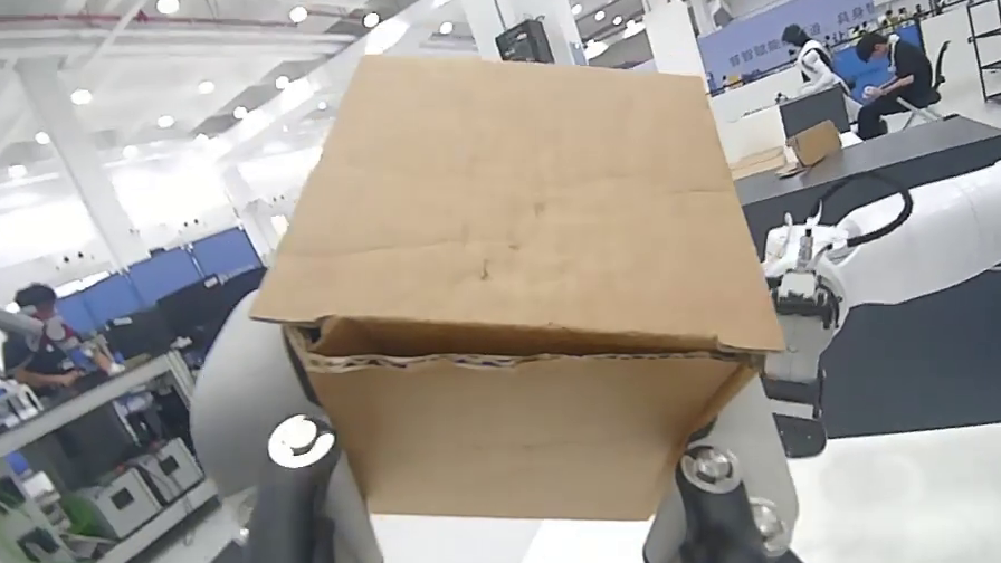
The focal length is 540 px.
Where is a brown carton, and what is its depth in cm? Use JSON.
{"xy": [513, 285], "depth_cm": 8.4}
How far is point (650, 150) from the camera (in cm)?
10.5
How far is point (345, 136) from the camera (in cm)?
10.5
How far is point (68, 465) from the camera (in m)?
2.620
